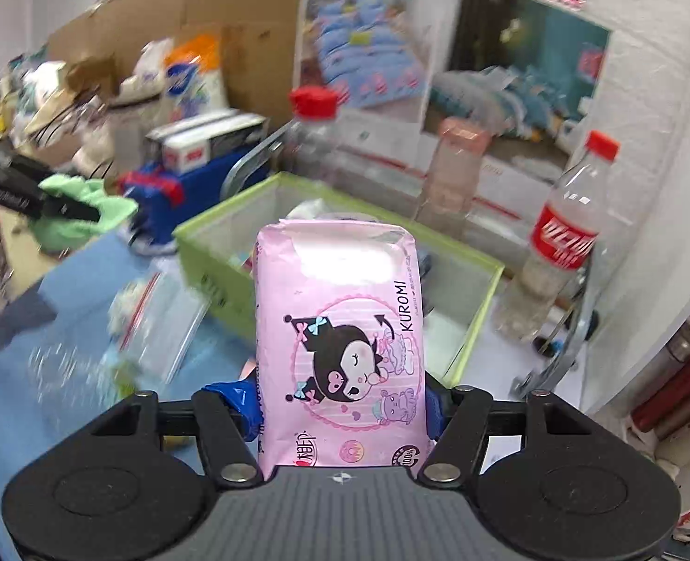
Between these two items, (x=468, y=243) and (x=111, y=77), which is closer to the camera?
(x=468, y=243)

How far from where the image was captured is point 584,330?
0.25m

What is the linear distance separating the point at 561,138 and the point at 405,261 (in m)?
0.36

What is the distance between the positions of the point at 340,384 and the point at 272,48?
560 millimetres

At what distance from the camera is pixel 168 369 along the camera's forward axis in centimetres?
29.9

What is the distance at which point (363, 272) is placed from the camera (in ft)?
0.38

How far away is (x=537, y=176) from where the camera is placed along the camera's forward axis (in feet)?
1.23

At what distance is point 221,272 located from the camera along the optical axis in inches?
11.40

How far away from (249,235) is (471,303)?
0.27 metres

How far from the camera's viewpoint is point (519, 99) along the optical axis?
33.6 cm

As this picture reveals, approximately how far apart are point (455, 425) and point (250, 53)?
24.72 inches

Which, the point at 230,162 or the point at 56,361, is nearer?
the point at 56,361

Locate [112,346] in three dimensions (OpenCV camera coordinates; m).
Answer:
(-0.256, 0.072, 0.316)

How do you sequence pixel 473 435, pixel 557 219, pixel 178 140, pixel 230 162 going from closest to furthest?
pixel 473 435
pixel 557 219
pixel 178 140
pixel 230 162

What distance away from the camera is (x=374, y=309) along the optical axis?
0.11 meters

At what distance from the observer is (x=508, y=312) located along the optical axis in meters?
0.36

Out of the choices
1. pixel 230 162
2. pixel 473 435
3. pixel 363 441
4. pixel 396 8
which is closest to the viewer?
pixel 473 435

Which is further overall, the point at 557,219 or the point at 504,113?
the point at 504,113

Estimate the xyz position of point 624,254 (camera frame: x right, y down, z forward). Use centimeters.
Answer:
(37.0, -3.6, 35.1)

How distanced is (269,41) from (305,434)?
58.0 cm

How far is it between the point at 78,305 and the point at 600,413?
2.478 feet

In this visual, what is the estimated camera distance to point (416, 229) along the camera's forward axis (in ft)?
1.14

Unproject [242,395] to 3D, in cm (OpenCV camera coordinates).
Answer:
(-3.2, 3.5, 10.0)
